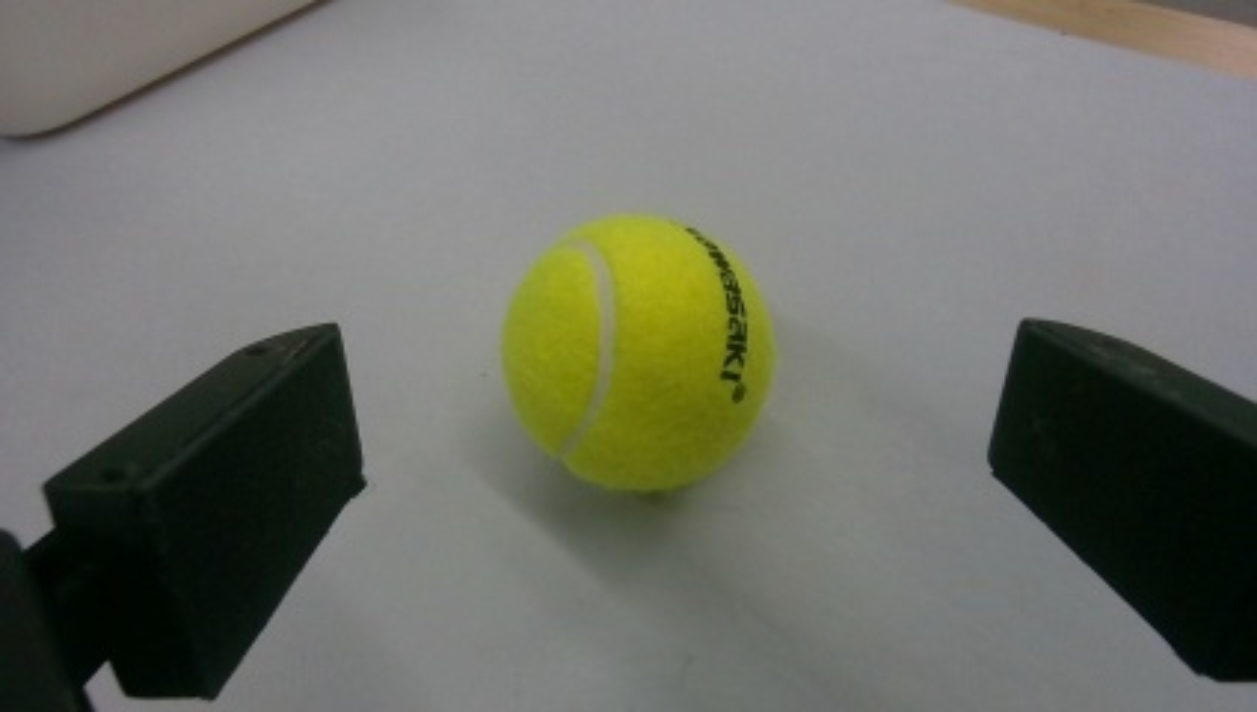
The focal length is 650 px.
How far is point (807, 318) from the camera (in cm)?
20.6
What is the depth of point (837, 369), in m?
0.19
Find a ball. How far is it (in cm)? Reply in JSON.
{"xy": [638, 351], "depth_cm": 13.0}
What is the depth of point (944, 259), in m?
0.22
